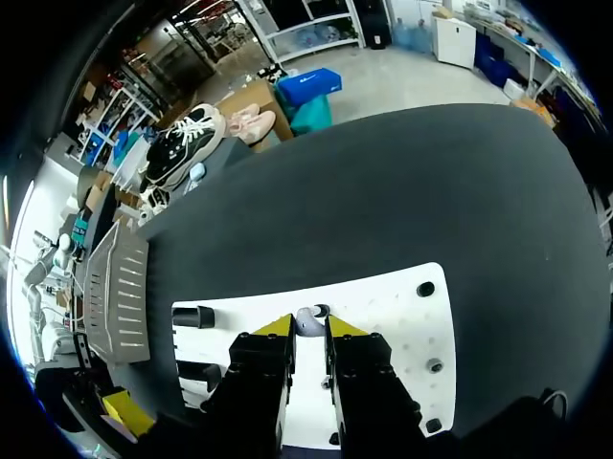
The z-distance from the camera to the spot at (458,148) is 6.4 inches.
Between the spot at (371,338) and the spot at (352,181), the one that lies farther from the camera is the spot at (352,181).
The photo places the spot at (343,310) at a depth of 5.8 inches.
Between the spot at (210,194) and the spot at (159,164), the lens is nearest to the spot at (210,194).
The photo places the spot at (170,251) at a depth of 10.0 inches.
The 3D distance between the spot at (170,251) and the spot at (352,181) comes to 10.7 inches.
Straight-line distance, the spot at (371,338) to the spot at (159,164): 26.5 inches.
